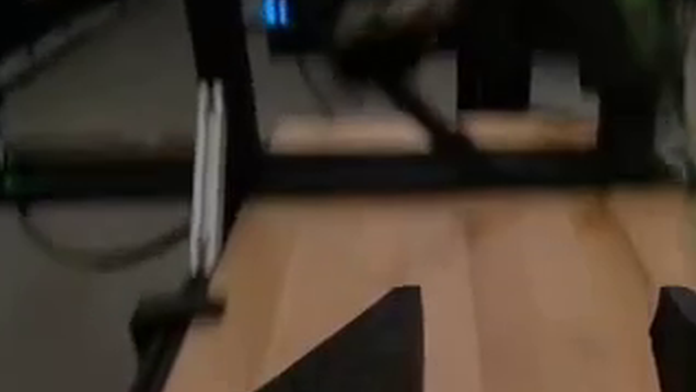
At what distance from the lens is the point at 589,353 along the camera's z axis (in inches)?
17.51

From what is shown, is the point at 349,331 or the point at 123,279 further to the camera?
the point at 123,279

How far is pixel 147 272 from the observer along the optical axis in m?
0.577

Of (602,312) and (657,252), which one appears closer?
(602,312)

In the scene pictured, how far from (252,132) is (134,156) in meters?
0.144

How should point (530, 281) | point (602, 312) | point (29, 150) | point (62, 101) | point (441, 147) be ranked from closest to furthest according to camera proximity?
point (602, 312)
point (530, 281)
point (441, 147)
point (29, 150)
point (62, 101)

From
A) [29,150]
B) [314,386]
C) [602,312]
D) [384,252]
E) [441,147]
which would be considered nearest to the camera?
[314,386]

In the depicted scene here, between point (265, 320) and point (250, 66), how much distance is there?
8.63 inches

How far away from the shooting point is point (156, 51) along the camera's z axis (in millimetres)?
3762

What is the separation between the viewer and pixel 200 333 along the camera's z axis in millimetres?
501

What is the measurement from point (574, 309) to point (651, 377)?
0.260 feet

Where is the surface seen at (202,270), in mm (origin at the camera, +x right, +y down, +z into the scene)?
(-107, 56, 566)

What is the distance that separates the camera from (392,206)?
2.088ft

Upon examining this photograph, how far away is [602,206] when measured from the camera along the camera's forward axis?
1.995 feet

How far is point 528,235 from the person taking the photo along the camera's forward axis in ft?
1.884

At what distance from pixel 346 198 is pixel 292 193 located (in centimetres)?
4.9

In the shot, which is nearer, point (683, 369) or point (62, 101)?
point (683, 369)

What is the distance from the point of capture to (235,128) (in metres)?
0.631

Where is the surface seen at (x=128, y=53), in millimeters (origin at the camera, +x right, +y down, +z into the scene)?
(-1058, -703, 3748)

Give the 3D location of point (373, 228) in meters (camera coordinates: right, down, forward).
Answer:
(0.023, 0.027, 0.605)

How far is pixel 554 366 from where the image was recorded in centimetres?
43.6

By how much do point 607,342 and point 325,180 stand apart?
0.302 m

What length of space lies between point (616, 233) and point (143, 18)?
4135 millimetres
